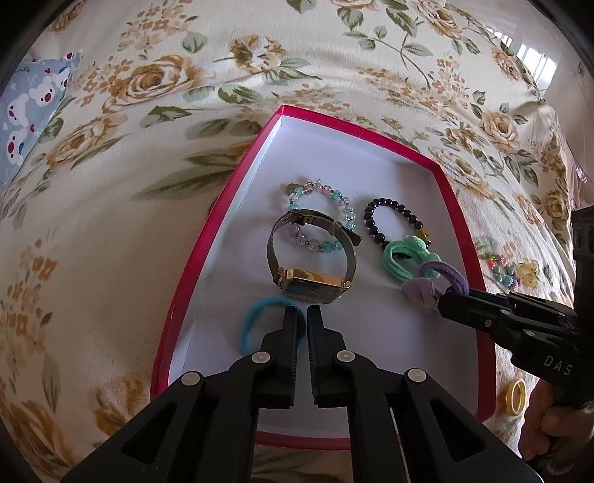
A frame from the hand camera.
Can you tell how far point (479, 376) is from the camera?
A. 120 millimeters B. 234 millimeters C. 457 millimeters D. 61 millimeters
A
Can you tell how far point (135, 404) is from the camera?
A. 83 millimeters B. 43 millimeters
A
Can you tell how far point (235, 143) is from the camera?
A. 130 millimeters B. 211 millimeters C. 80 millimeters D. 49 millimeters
B
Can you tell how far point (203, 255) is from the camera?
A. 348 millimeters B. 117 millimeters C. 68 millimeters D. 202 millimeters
B
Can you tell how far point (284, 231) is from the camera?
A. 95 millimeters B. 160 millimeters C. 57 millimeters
B
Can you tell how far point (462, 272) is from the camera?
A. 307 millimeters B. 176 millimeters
B
